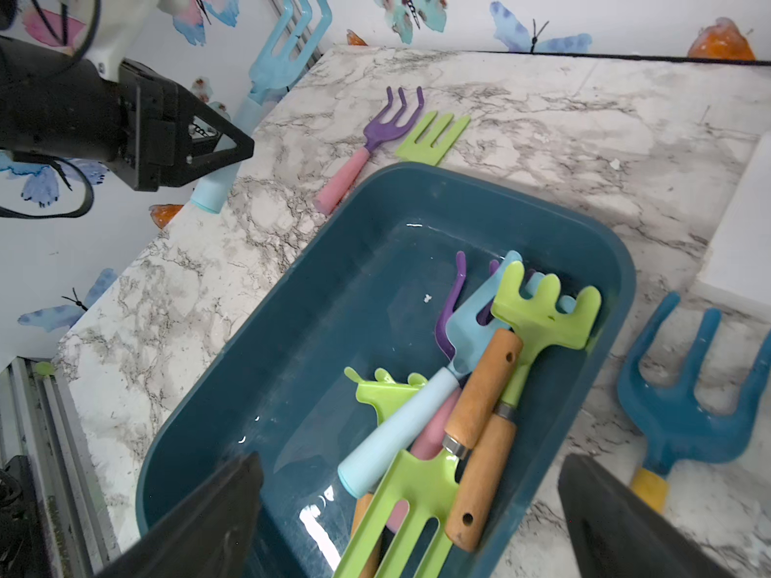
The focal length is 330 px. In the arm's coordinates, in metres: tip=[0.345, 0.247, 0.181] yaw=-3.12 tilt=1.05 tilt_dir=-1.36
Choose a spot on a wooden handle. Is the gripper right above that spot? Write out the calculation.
Wooden handle: pixel (491, 452)
Where the gripper would land: (473, 496)
Error right in the picture: about 0.014 m
Error up in the picture: about 0.023 m
Picture right, in the arm's axes = (cos(yaw), sin(yaw)) = (cos(-3.12), sin(-3.12)) = (-1.000, -0.022)
Picture up, in the arm's axes = (-sin(yaw), cos(yaw)) = (0.022, -1.000)
Move = error right * picture right + error up * picture up = 0.014 * (-1.000, -0.022) + 0.023 * (0.022, -1.000) = (-0.013, -0.023) m
New position = tip + move = (0.345, 0.247) + (-0.013, -0.023) = (0.332, 0.224) m
Length of the move = sqrt((-0.013)^2 + (-0.023)^2) = 0.026 m
Lined up (within 0.02 m)? 0.026 >= 0.02, so no
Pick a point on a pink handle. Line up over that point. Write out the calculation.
Pink handle: pixel (332, 194)
Where the gripper would land: (473, 496)
Error right in the picture: about -0.145 m
Error up in the picture: about 0.310 m
Picture right, in the arm's axes = (cos(yaw), sin(yaw)) = (cos(-3.12), sin(-3.12)) = (-1.000, -0.022)
Picture up, in the arm's axes = (-sin(yaw), cos(yaw)) = (0.022, -1.000)
Move = error right * picture right + error up * picture up = -0.145 * (-1.000, -0.022) + 0.310 * (0.022, -1.000) = (0.152, -0.307) m
New position = tip + move = (0.345, 0.247) + (0.152, -0.307) = (0.497, -0.060) m
Length of the move = sqrt(0.152^2 + (-0.307)^2) = 0.343 m
Lined up to begin with (within 0.02 m)? 0.343 >= 0.02, so no
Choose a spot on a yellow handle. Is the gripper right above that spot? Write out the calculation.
Yellow handle: pixel (651, 486)
Where the gripper would land: (473, 496)
Error right in the picture: about 0.102 m
Error up in the picture: about 0.005 m
Picture right, in the arm's axes = (cos(yaw), sin(yaw)) = (cos(-3.12), sin(-3.12)) = (-1.000, -0.022)
Picture up, in the arm's axes = (-sin(yaw), cos(yaw)) = (0.022, -1.000)
Move = error right * picture right + error up * picture up = 0.102 * (-1.000, -0.022) + 0.005 * (0.022, -1.000) = (-0.102, -0.007) m
New position = tip + move = (0.345, 0.247) + (-0.102, -0.007) = (0.243, 0.240) m
Length of the move = sqrt((-0.102)^2 + (-0.007)^2) = 0.102 m
Lined up (within 0.02 m)? 0.102 >= 0.02, so no
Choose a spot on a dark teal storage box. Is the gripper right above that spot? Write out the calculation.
Dark teal storage box: pixel (345, 312)
Where the gripper would land: (473, 496)
Error right in the picture: about -0.116 m
Error up in the picture: about 0.153 m
Picture right, in the arm's axes = (cos(yaw), sin(yaw)) = (cos(-3.12), sin(-3.12)) = (-1.000, -0.022)
Picture up, in the arm's axes = (-sin(yaw), cos(yaw)) = (0.022, -1.000)
Move = error right * picture right + error up * picture up = -0.116 * (-1.000, -0.022) + 0.153 * (0.022, -1.000) = (0.119, -0.150) m
New position = tip + move = (0.345, 0.247) + (0.119, -0.150) = (0.464, 0.097) m
Length of the move = sqrt(0.119^2 + (-0.150)^2) = 0.191 m
Lined up (within 0.02 m)? 0.191 >= 0.02, so no
